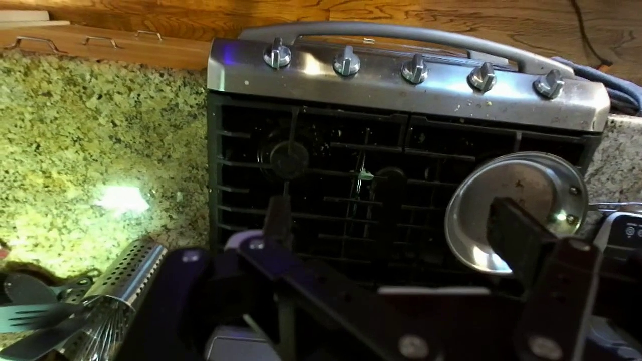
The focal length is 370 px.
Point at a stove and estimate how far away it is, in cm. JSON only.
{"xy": [357, 122], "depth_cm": 69.2}
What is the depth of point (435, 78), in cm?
66.7
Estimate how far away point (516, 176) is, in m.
0.709
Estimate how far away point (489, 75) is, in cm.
65.8
